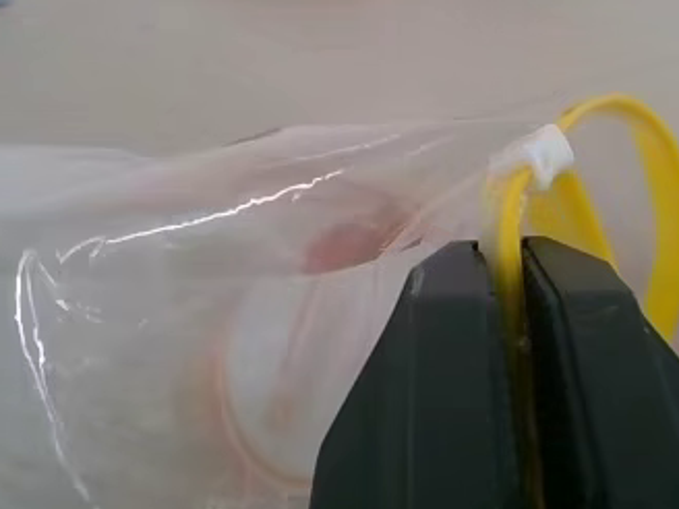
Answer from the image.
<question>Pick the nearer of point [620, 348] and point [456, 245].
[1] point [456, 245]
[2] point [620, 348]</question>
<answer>[2] point [620, 348]</answer>
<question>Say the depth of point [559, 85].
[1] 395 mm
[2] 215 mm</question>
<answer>[1] 395 mm</answer>
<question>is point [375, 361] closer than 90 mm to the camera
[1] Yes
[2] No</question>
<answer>[1] Yes</answer>
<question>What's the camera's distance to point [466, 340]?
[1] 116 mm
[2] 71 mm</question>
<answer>[2] 71 mm</answer>
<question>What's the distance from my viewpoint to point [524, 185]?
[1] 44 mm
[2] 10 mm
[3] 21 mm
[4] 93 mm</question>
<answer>[4] 93 mm</answer>
